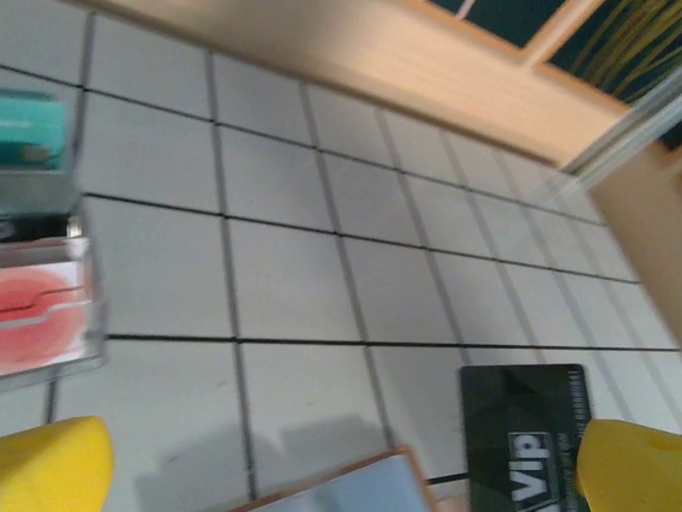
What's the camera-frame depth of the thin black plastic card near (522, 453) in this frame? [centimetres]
19.0 centimetres
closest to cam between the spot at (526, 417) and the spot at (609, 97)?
the spot at (526, 417)
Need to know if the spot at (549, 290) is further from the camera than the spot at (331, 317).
yes
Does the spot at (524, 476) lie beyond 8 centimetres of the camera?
yes
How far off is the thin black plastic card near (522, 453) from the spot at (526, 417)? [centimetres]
1.4 centimetres
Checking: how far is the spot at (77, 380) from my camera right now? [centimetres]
24.1 centimetres
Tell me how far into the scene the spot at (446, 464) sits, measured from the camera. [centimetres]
32.7 centimetres
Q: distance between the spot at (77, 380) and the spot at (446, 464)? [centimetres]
24.1 centimetres
